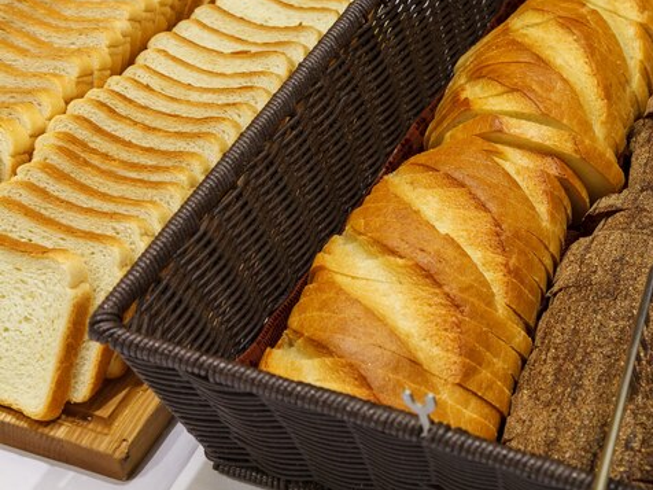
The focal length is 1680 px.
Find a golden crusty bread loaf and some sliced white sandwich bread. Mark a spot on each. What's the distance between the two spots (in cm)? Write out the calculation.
Golden crusty bread loaf: at (574, 61), depth ≈ 94.6 cm
Sliced white sandwich bread: at (129, 147), depth ≈ 100.8 cm
Offset across the image ≈ 26.5 cm
Depth offset = 100.8 - 94.6 = 6.2 cm
Total distance = √(offset across the image² + depth offset²) = √(26.5² + 6.2²) = 27.2 cm
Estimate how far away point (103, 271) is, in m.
0.932
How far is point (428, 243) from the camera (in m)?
0.840
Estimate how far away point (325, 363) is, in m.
0.806
